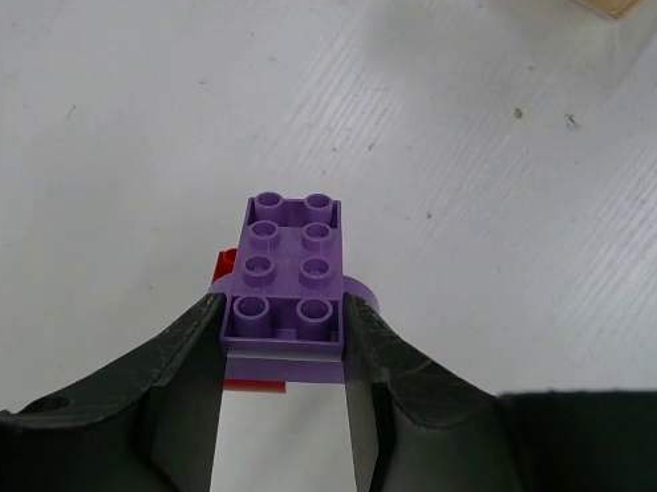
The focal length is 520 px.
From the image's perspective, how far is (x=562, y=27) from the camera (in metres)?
0.276

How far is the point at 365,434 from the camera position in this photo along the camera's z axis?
9.0 cm

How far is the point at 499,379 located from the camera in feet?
0.924

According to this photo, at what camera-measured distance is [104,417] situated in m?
0.063

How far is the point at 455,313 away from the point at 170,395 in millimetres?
221

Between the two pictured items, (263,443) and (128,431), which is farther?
(263,443)

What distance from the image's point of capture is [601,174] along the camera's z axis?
0.276 metres

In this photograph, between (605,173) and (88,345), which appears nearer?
(605,173)

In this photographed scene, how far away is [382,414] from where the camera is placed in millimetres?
71

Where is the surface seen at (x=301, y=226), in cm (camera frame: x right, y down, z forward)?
(-0.9, -0.7, 17.3)

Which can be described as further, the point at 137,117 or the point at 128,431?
the point at 137,117

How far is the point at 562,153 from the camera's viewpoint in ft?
0.909

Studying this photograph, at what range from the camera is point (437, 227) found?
28.3 centimetres

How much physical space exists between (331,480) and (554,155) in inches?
8.43

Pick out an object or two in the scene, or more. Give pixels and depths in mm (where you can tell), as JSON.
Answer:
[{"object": "red lego", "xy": [227, 271]}, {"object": "purple lego", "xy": [287, 281], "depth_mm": 143}]

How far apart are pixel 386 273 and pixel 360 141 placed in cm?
7.4

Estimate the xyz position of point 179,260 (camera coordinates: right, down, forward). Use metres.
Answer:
(-0.085, 0.008, 0.294)

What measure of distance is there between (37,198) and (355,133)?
0.629 ft
